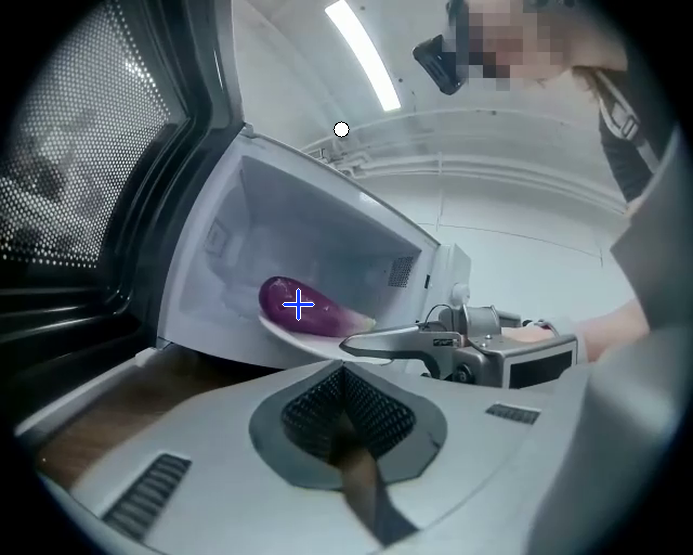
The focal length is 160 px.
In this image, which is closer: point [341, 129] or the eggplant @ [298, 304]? the eggplant @ [298, 304]
